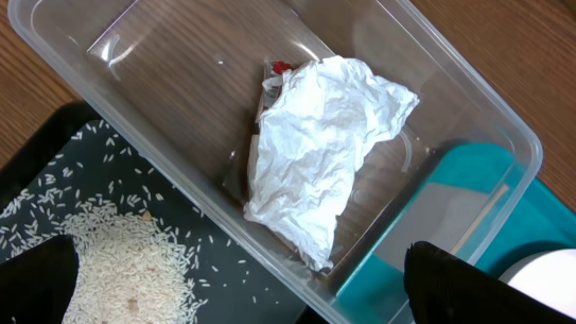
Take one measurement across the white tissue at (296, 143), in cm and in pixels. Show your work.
Real span ≈ 8.0 cm
Edges: (258, 123), (354, 174)
Span in the image = √((354 − 258)² + (174 − 123)²) = 109 px
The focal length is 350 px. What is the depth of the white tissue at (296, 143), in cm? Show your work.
Distance from the camera = focal length × real span ÷ span in the image = 350 × 8.0 ÷ 109 = 25.7 cm
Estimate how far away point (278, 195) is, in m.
0.23
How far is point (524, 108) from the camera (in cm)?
34.8
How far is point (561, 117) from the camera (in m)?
0.35
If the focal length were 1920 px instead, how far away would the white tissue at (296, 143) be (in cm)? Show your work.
Distance from the camera = focal length × real span ÷ span in the image = 1920 × 8.0 ÷ 109 = 140.9 cm
